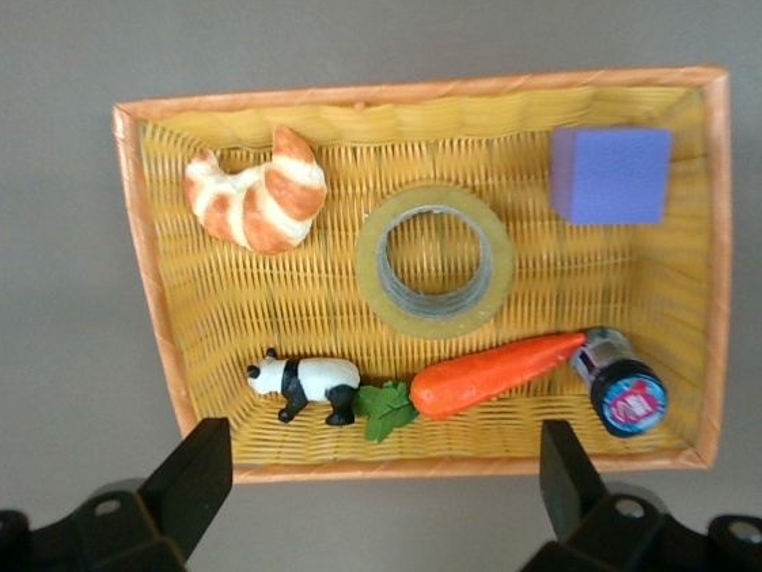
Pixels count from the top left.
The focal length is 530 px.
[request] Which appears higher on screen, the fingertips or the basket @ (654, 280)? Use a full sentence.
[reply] The basket @ (654, 280) is higher in the shot.
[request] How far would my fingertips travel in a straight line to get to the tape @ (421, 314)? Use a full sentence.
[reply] Distance from the claw tips to the tape is estimated at 8.5 in.
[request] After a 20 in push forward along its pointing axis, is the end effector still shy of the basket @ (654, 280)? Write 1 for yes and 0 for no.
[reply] 0
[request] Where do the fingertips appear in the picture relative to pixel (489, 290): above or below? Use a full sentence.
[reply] In the picture, the fingertips are below pixel (489, 290).
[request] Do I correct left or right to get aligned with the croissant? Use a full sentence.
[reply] Measured against the claw, the croissant lies left.
